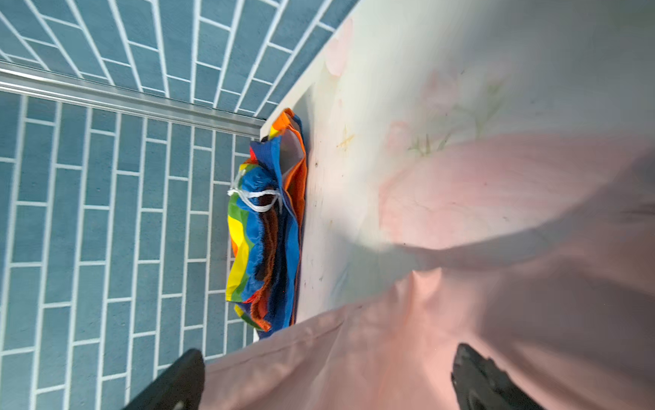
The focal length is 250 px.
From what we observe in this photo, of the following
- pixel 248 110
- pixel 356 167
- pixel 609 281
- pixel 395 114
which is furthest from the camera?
pixel 248 110

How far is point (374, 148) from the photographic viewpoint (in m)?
0.21

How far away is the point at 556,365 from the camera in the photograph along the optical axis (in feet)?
0.33

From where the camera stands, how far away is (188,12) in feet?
0.94

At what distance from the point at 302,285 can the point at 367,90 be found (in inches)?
8.36

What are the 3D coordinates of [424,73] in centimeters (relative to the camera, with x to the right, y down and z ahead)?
(6.3, -8.0, 16.8)

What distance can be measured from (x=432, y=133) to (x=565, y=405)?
0.431 feet

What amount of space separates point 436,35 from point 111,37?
394 mm

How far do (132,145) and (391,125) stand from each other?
500mm

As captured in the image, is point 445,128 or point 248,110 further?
point 248,110

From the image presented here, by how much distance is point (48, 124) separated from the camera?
42.0 centimetres

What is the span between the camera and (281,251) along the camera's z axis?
1.113 feet

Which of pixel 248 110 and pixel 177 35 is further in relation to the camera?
pixel 248 110

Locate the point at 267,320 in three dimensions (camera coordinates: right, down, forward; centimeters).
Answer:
(-8.0, 14.6, 34.0)

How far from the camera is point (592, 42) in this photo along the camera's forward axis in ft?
0.32

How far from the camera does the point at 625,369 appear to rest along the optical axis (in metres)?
0.09

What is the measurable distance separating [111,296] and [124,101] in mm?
325

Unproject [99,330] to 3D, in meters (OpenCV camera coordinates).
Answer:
(-0.395, 0.204, 0.431)

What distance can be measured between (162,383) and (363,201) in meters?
0.17

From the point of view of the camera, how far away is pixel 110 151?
0.46 meters

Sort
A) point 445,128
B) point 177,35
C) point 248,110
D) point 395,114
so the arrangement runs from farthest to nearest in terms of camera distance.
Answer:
point 248,110 > point 177,35 > point 395,114 > point 445,128

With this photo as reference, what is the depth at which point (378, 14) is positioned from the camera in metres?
0.21

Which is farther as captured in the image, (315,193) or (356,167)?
(315,193)
